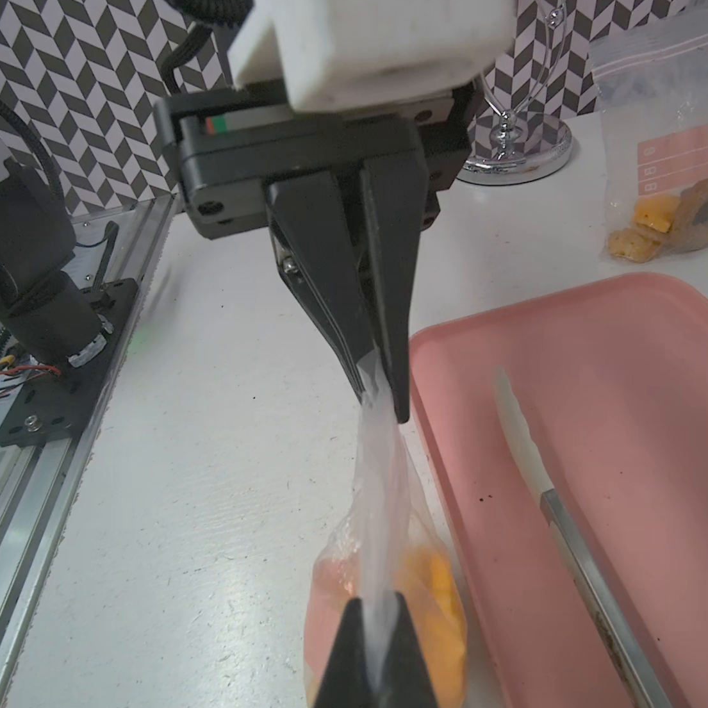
(1) Horizontal centring check: should the bag seen at (694,75) move left or right, with the camera held still? Answer in JSON.
Solution: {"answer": "left"}
(2) quick one: does the pink tray seen at (626,357) have to move left or right to line up with the gripper? Answer in JSON.
Solution: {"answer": "left"}
(3) On screen, is the bag seen at (694,75) positioned down or up compared with the pink tray seen at (626,357)? Answer in JSON.
Solution: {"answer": "up"}
